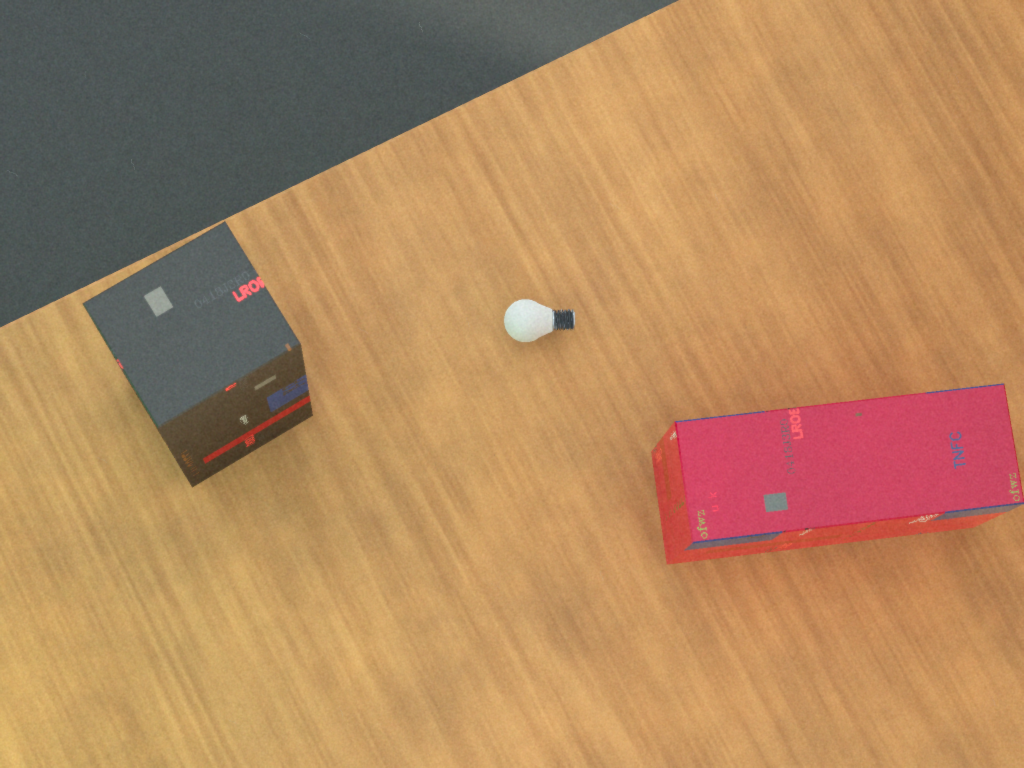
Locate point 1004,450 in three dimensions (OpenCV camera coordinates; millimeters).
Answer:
(242, 33, 1087)

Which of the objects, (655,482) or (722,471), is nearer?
(722,471)

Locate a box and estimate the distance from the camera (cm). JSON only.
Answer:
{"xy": [206, 352], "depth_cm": 98.2}

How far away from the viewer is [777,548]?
3.780ft

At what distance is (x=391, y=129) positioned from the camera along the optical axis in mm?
2006

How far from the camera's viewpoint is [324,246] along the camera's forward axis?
3.888 feet

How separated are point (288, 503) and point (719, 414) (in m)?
0.233

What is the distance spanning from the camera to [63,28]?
2.005m

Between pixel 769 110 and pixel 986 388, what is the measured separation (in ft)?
0.709

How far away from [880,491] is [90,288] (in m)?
0.427

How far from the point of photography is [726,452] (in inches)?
42.46

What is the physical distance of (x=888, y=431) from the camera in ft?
3.561

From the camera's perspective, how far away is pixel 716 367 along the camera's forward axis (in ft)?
3.889

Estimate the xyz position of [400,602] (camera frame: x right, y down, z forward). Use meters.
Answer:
(-0.058, 0.114, 1.152)

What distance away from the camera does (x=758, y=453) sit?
1.079 metres

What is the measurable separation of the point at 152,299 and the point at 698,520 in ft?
0.933

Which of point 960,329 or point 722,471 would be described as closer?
point 722,471

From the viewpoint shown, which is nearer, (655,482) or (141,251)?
(655,482)
